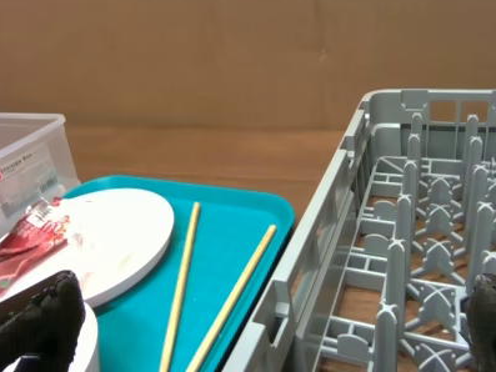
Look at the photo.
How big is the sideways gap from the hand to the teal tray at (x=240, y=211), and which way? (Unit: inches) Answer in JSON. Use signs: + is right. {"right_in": -1.5}
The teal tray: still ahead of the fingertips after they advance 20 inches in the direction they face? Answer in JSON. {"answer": false}
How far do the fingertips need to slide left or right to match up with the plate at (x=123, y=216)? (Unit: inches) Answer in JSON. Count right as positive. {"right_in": -6.8}
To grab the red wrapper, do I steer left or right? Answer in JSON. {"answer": "left"}
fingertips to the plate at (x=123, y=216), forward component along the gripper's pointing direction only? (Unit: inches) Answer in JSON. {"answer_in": 12.2}
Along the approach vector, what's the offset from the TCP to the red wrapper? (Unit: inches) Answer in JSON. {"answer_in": 10.1}
